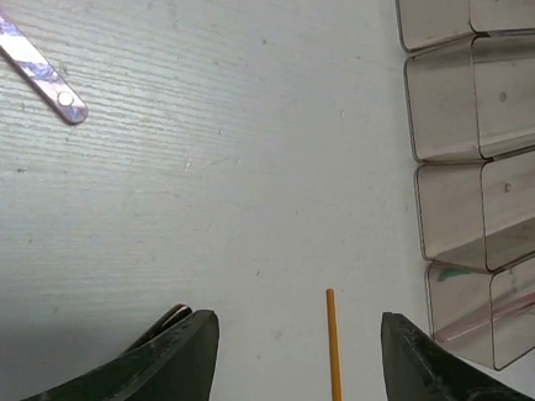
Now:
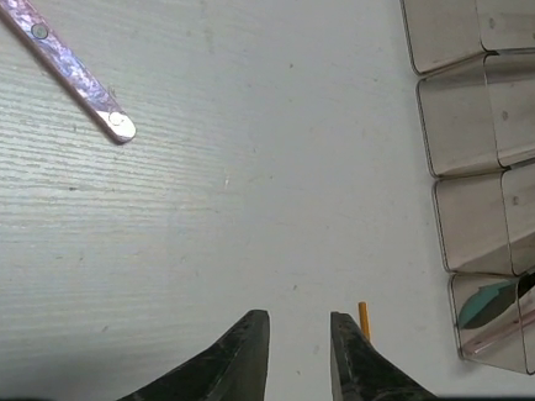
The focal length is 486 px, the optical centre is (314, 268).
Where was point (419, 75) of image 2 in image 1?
[408, 53]
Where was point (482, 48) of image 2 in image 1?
[471, 29]
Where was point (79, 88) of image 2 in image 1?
[24, 65]
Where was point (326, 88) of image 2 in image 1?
[302, 66]
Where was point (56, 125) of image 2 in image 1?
[2, 104]
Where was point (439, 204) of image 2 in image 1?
[420, 190]
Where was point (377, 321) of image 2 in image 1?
[345, 308]
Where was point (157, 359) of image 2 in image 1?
[109, 341]
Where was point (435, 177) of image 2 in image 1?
[419, 161]
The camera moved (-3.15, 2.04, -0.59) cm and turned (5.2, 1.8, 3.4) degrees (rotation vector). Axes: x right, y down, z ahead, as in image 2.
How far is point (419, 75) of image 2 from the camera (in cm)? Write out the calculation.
Match in image 1: (408, 53)
Lens distortion: small
With the camera's turn undone = (408, 53) rotated by (-5.2, -1.8, -3.4) degrees = (378, 100)
Parallax in x = 378 - 419 = -41 px
Pixels from centre = 378 - 314 = 64 px
Depth = (focal length * move right - pixels from centre * move ahead) / parallax = (486 * (-3.15) - 64 * (-0.59)) / (-41) = (-1530.9 - (-37.76)) / (-41) = -1493.14 / (-41) = 36.4 cm
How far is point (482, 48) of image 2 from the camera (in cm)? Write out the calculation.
Match in image 1: (471, 29)
Lens distortion: small
With the camera's turn undone = (471, 29) rotated by (-5.2, -1.8, -3.4) degrees = (436, 76)
Parallax in x = 436 - 482 = -46 px
Pixels from centre = 436 - 314 = 122 px
Depth = (focal length * move right - pixels from centre * move ahead) / parallax = (486 * (-3.15) - 122 * (-0.59)) / (-46) = (-1530.9 - (-71.98)) / (-46) = -1458.92 / (-46) = 31.7 cm
